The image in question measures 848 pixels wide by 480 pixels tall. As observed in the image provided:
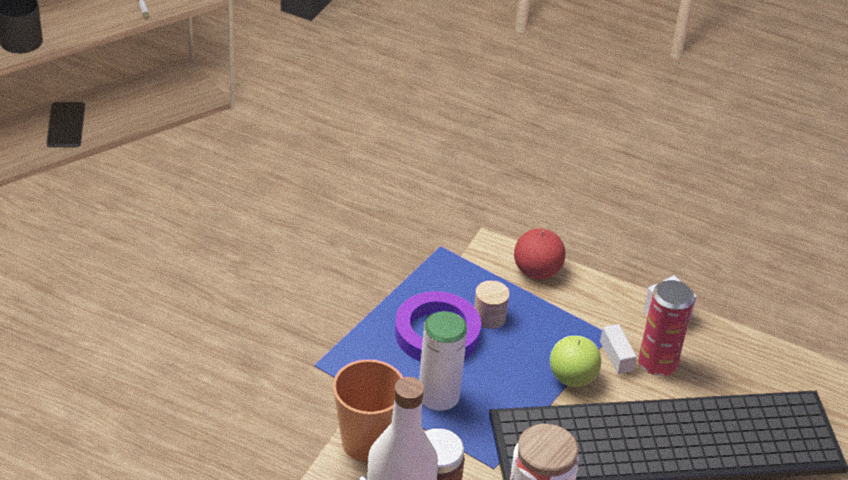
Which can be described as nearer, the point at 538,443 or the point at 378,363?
the point at 538,443

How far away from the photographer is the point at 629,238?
3.380 metres

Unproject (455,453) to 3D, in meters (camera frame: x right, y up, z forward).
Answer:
(0.036, -0.244, 1.838)

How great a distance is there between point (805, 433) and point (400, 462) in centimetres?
60.1

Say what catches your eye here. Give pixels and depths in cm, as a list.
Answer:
- cup (366, 395): 199.6 cm
- block (618, 349): 210.6 cm

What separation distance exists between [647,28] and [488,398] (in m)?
2.070

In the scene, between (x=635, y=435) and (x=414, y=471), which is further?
(x=635, y=435)

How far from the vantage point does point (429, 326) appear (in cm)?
197.0

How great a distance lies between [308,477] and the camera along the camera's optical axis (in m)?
1.959

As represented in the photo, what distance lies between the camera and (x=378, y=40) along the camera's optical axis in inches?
151.34

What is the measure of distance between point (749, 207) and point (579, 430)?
62.14 inches

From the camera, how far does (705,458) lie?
1.999m

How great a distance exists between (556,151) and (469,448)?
65.13 inches

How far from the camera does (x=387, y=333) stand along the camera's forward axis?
7.030 ft

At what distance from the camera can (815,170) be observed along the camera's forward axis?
3585mm

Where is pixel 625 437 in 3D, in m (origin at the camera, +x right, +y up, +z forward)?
(0.252, -0.247, 2.013)

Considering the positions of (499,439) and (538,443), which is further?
(499,439)

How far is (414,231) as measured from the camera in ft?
11.005
